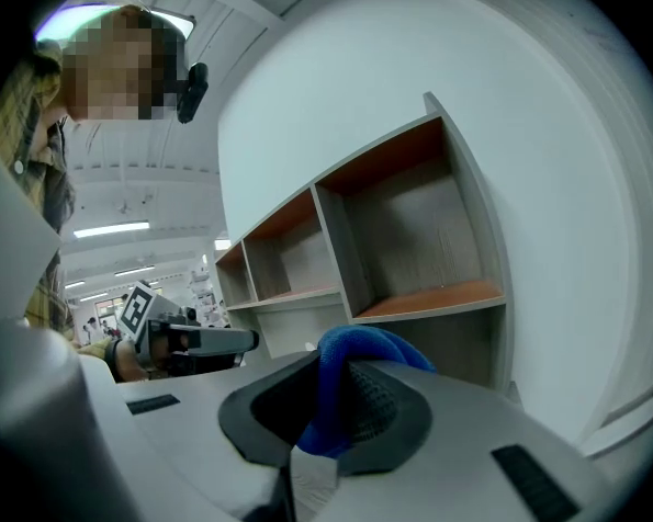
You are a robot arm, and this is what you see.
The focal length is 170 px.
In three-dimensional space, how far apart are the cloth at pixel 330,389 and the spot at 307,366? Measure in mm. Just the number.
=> 26
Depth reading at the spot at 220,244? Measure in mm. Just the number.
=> 3592
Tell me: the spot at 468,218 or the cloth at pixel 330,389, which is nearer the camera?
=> cloth at pixel 330,389
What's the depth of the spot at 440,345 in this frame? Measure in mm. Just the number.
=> 315
